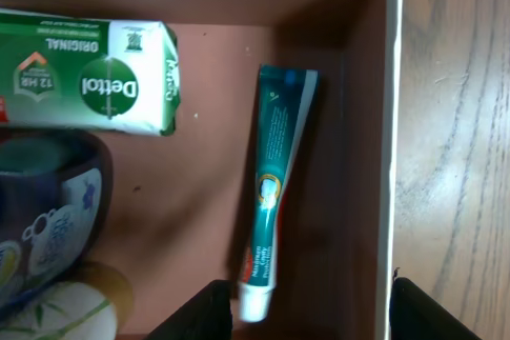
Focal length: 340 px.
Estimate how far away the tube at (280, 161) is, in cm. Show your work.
Physical size ≈ 14.1 cm
Edges: (266, 314), (289, 69)
Size in pixels = √((289 - 266)² + (314 - 69)²) = 246 px
Distance from the camera = focal length · physical size / size in pixels = 340 · 14.1 / 246 = 19.5 cm
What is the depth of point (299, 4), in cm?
16.0
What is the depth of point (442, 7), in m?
0.203
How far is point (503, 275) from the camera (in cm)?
23.2
